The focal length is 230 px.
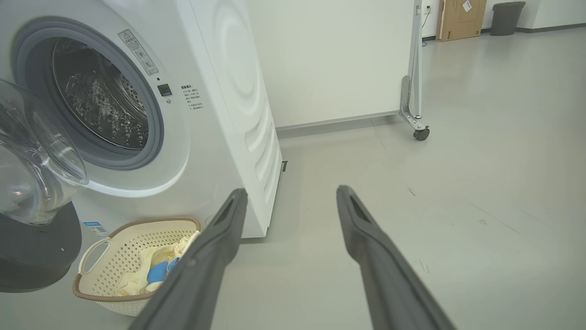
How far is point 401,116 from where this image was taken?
3.495 feet

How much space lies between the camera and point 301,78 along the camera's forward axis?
3.308ft

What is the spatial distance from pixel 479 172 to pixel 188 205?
0.901 metres

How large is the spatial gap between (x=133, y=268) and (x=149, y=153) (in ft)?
1.197

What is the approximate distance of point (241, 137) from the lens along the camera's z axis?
0.544m

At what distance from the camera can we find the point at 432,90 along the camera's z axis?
1373mm

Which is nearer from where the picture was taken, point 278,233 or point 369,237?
point 369,237

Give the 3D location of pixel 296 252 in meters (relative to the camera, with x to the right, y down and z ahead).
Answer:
(0.012, 0.245, 0.621)

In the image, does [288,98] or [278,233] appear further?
[288,98]

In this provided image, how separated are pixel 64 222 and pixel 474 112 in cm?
148.1

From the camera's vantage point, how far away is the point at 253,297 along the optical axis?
540mm

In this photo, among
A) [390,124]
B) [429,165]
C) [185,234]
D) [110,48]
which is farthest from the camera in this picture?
[390,124]

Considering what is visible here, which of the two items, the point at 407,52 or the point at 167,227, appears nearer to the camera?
the point at 167,227

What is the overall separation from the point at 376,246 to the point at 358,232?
11 millimetres

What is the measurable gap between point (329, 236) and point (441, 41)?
2.874m

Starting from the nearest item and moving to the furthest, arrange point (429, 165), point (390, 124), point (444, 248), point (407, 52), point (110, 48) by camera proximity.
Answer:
point (110, 48)
point (444, 248)
point (429, 165)
point (407, 52)
point (390, 124)

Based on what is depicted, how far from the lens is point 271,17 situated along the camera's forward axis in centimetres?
87.9

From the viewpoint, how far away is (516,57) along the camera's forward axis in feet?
5.256

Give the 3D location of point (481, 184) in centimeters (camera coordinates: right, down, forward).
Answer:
(58.9, 6.7, 69.1)

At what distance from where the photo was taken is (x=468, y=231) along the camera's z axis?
0.572m

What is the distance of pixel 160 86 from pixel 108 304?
479 millimetres

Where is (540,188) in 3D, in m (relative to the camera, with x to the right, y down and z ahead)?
(0.727, 0.074, 0.630)

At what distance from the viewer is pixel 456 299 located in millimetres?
454
